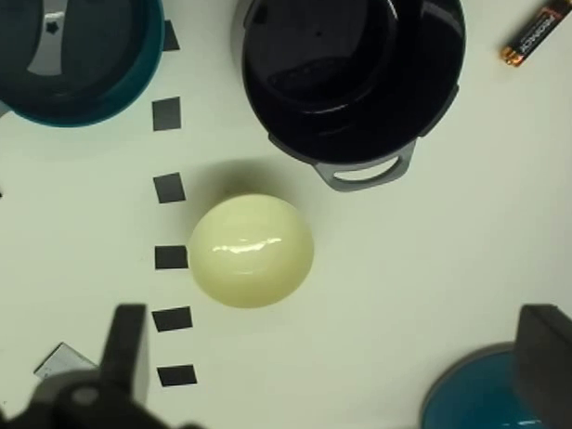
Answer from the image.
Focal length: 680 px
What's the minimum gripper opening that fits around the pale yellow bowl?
82 mm.

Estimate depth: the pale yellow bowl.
447 mm.

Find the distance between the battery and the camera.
401 mm.

